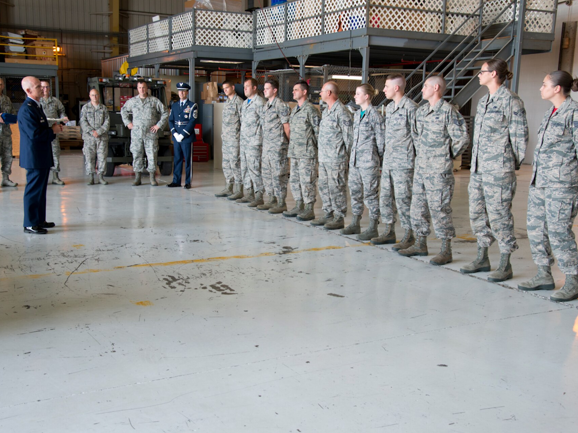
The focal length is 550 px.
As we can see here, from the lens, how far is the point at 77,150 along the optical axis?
19.2m

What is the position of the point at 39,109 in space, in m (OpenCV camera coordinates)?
(-2.75, -1.18, 5.93)

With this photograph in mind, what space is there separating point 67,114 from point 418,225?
2106 centimetres

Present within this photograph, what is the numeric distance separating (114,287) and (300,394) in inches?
84.5

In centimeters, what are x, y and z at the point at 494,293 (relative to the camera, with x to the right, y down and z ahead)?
(163, 61, 438)

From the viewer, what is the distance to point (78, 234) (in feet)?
19.9

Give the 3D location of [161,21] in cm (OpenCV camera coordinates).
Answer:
(-366, -560, 1554)

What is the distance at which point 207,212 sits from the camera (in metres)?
7.60

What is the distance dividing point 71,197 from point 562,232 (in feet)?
23.2

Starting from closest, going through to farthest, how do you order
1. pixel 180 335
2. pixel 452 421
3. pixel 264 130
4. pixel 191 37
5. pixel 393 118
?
pixel 452 421
pixel 180 335
pixel 393 118
pixel 264 130
pixel 191 37

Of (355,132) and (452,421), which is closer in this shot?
(452,421)

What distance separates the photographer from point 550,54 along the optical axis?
1559 cm

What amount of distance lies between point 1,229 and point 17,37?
14854 millimetres

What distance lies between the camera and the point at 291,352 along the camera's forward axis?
10.4 feet

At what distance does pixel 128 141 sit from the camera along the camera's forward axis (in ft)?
36.1

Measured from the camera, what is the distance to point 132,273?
4623 millimetres

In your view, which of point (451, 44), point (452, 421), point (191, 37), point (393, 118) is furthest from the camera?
point (191, 37)

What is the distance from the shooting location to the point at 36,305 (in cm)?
381

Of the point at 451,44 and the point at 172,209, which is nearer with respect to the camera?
the point at 172,209

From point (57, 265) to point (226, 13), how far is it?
10652mm

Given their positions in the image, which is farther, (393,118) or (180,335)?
(393,118)

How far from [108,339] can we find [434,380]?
6.23 feet

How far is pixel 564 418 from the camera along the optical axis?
2.55 m
